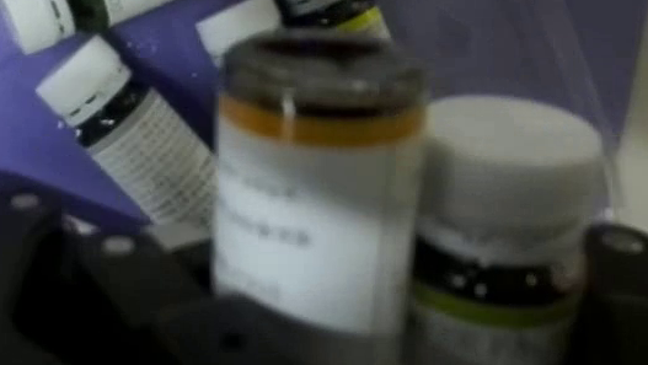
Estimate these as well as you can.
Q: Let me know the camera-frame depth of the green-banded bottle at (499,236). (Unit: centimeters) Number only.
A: 11.6
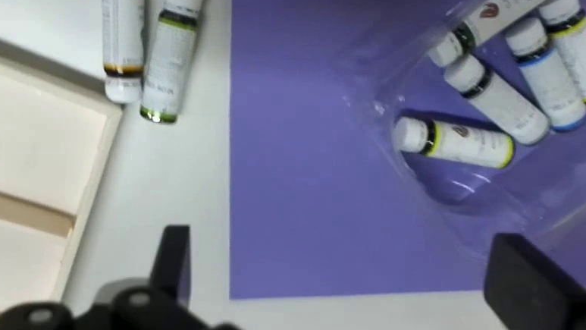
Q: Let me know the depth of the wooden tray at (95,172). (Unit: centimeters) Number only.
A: 34.7
